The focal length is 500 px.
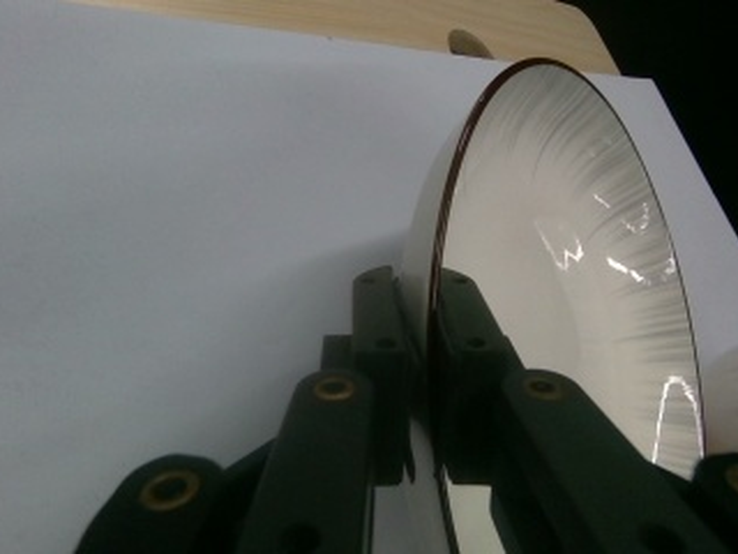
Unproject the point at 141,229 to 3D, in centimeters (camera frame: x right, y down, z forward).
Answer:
(-6.9, -1.4, 15.1)

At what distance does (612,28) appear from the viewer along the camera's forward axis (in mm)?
707

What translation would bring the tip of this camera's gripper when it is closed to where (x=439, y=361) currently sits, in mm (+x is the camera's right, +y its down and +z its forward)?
(4, 7, -28)

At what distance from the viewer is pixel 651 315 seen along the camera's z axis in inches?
8.14

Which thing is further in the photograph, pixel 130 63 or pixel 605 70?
pixel 605 70

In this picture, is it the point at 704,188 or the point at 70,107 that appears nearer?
the point at 70,107

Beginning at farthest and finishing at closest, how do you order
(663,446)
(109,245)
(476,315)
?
(663,446) → (109,245) → (476,315)

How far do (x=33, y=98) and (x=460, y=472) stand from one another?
0.16m

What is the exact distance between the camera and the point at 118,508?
53 mm

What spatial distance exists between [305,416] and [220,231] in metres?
0.12

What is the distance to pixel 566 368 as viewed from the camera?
0.630 ft

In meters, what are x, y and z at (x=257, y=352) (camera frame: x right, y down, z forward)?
(-0.036, 0.024, 0.159)

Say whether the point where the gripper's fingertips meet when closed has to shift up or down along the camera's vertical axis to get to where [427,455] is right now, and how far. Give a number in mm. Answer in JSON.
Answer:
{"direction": "down", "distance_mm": 23}

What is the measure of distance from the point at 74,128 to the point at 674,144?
0.48 m

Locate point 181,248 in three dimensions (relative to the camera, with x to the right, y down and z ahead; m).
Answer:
(-0.059, -0.009, 0.156)

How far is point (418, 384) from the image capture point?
0.291 feet

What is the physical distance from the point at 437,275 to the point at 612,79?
417 millimetres

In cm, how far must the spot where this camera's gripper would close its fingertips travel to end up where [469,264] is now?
6.2

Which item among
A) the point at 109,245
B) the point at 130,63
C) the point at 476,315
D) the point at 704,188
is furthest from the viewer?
the point at 704,188

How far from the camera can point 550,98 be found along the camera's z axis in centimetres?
16.3

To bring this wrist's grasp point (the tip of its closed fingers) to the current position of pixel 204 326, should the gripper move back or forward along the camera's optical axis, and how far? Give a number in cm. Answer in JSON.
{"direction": "forward", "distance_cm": 3.8}

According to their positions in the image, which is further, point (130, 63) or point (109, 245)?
point (130, 63)

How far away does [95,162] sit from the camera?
150 mm

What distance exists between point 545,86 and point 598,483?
0.14 metres

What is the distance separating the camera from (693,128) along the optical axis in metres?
0.65

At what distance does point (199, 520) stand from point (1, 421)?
9.3 cm

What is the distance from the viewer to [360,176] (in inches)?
8.28
